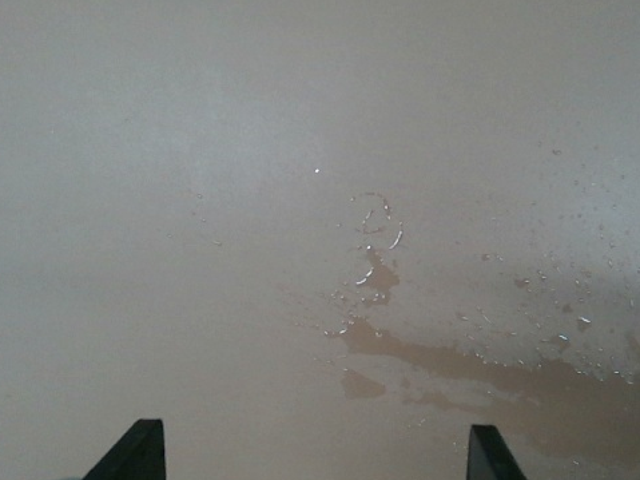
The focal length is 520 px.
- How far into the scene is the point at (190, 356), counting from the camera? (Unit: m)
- about 0.603 meters
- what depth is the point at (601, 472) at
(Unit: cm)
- about 56.1 centimeters
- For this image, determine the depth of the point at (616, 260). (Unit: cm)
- about 54.5 centimeters
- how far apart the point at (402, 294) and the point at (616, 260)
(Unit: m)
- about 0.237 meters
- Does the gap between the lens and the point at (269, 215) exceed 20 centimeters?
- yes
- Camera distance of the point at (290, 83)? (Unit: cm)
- about 57.1 centimeters
